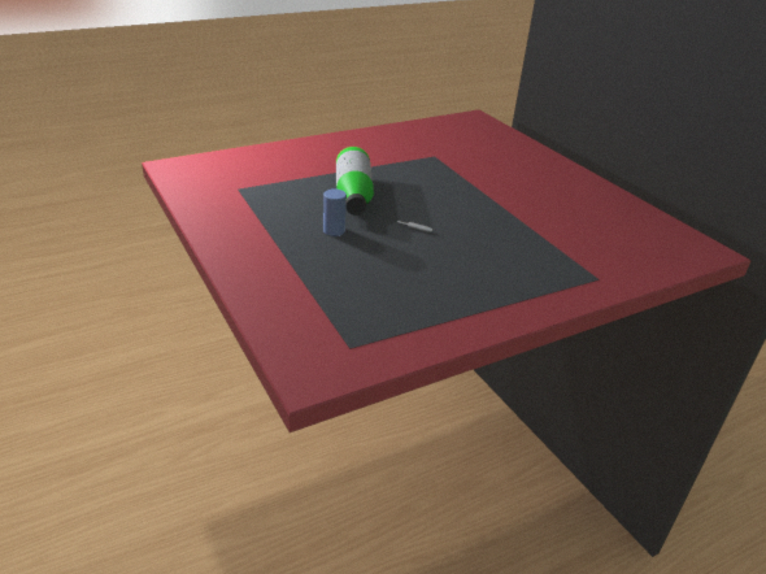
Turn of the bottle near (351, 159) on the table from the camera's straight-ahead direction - 6°
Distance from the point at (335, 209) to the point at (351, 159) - 14.8 centimetres
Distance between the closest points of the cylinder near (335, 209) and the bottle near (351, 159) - 1.3 centimetres
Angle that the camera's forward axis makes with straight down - 55°
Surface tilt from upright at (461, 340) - 90°
